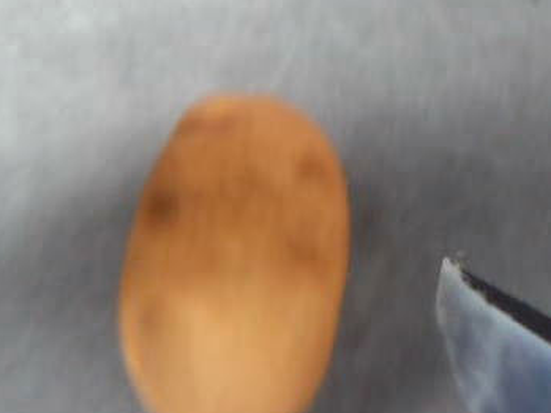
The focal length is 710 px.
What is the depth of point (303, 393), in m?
0.17
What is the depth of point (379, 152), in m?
0.24
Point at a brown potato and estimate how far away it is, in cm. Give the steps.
Location: (237, 248)
Edge pixels: (127, 252), (342, 293)
Span in the image = √((342 - 127)² + (293 - 252)²) = 219 px
Real span ≈ 5.5 cm
Depth = focal length · real span / span in the image = 710 · 5.5 / 219 = 17.8 cm
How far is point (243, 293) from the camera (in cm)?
16.1
